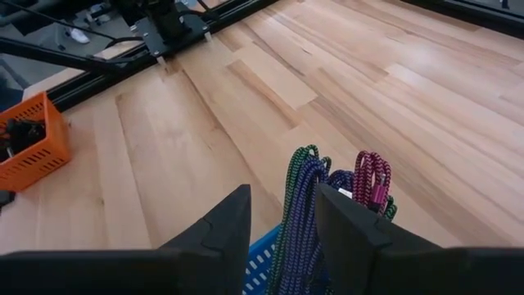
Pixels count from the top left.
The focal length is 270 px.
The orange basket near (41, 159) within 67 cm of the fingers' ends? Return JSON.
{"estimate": true}

